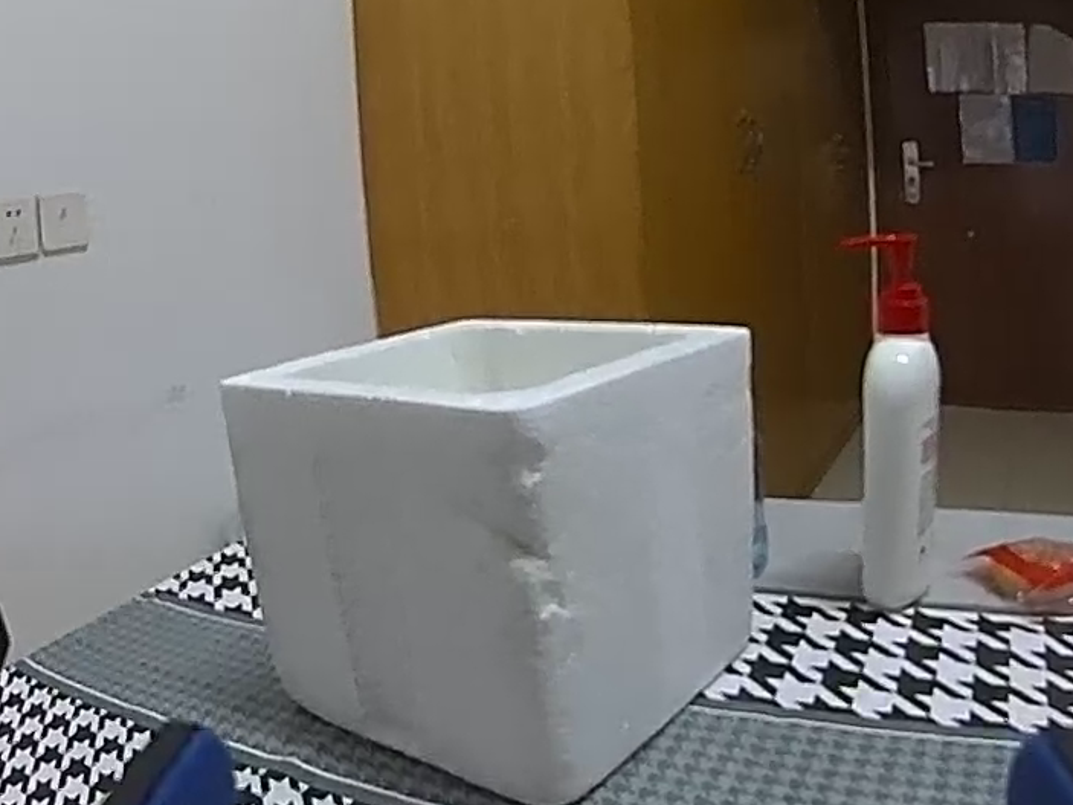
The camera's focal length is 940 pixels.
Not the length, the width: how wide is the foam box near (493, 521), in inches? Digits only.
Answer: 9.1
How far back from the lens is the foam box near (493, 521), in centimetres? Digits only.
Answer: 31.4
